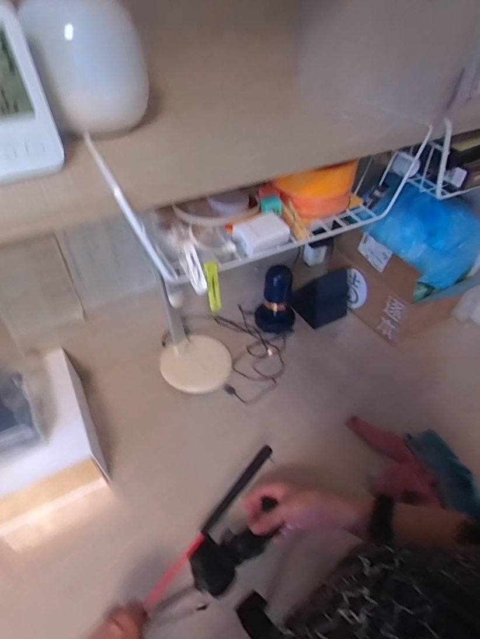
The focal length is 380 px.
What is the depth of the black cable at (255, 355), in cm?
85.5
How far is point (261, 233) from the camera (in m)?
0.425
